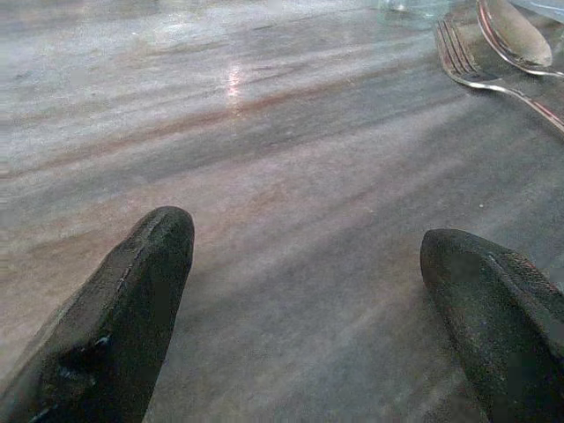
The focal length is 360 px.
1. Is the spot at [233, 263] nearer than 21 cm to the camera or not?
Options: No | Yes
Yes
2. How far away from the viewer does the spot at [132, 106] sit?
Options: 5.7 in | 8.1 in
5.7 in
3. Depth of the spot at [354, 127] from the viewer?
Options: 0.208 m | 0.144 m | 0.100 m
0.144 m
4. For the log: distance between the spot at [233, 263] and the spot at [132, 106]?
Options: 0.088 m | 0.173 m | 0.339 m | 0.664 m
0.088 m
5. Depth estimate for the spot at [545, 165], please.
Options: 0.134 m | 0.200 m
0.134 m
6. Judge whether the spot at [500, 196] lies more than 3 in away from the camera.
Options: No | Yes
Yes
